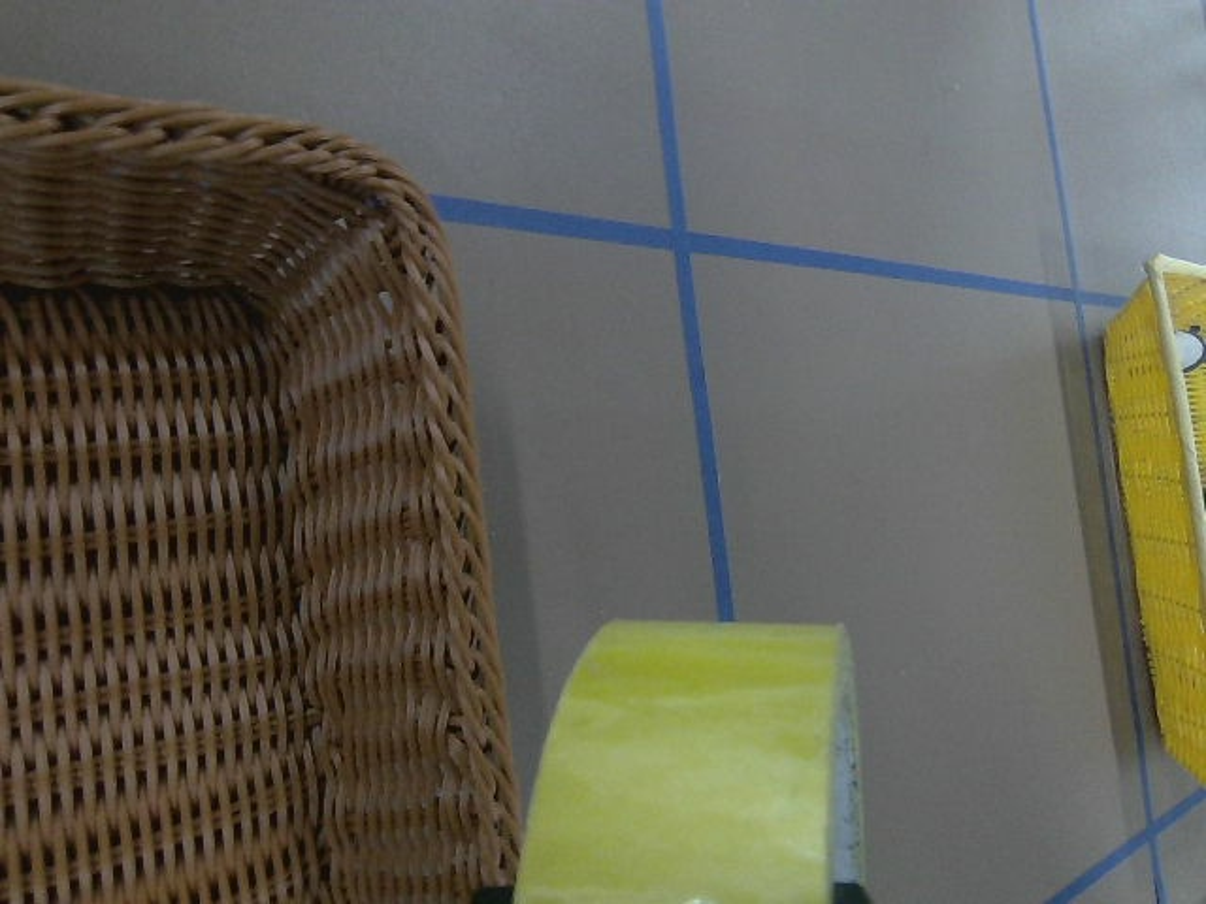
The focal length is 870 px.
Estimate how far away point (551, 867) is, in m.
0.113
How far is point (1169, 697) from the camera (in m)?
0.631
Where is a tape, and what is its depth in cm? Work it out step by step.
Location: (698, 782)
Edge pixels: (541, 762), (856, 762)
Span in the image = 856 - 541 = 315 px
True span ~ 4.5 cm
Depth = focal length * true span / span in the image = 870 * 4.5 / 315 = 12.4 cm
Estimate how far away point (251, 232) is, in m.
0.256
